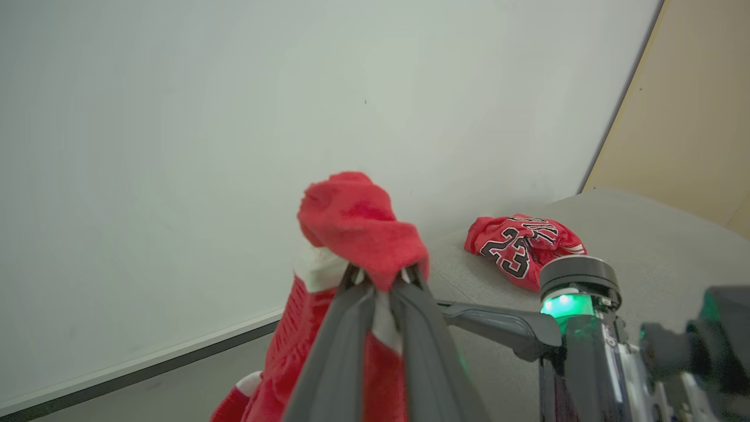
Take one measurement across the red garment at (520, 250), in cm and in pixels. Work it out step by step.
Actual size ≈ 12.3 cm
Endpoints: (505, 273), (542, 219)
Size in pixels = √((542 - 505)² + (273 - 219)²) = 65 px
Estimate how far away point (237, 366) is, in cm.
69.9
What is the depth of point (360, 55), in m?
0.587
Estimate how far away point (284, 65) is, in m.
0.519
